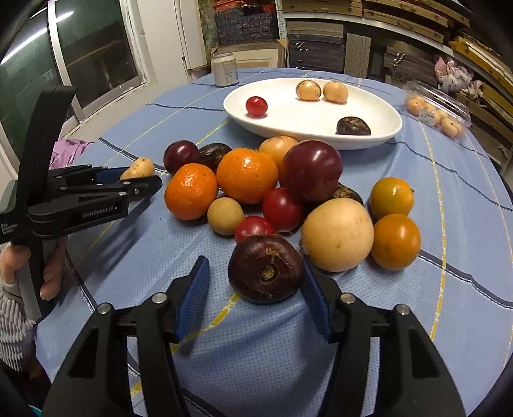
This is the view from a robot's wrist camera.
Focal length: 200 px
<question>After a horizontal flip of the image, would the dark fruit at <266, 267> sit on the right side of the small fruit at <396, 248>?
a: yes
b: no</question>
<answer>a</answer>
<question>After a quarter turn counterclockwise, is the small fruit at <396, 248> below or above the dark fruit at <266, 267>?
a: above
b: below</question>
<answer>a</answer>
